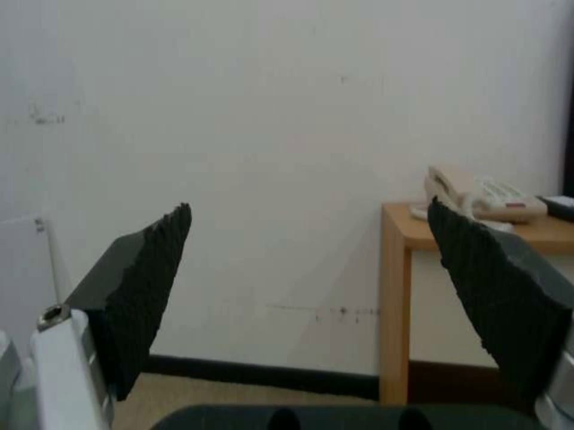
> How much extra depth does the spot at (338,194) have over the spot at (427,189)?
By about 116 mm.
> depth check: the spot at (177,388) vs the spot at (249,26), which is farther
The spot at (177,388) is more distant.
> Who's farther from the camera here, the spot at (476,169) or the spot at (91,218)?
It would be the spot at (91,218).
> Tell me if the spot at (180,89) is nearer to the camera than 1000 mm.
Yes
